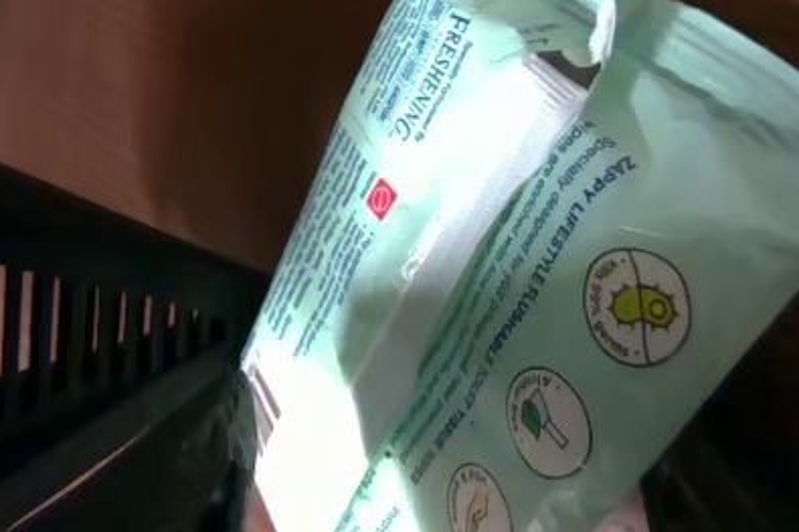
depth at the packet at pixel (492, 389) - 8.4 cm.
alignment offset from the gripper's centerline to the packet at pixel (492, 389) - 0.8 cm to the right / 1.2 cm up.
